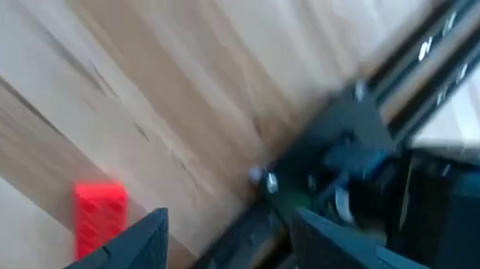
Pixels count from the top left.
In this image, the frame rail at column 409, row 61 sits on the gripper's right.
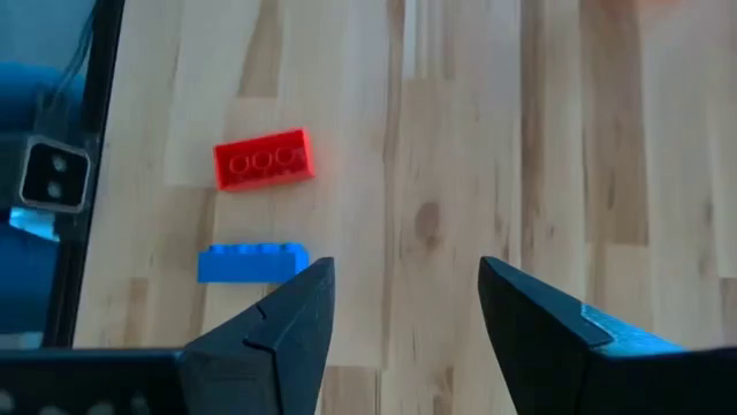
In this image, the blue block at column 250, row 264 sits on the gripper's left.
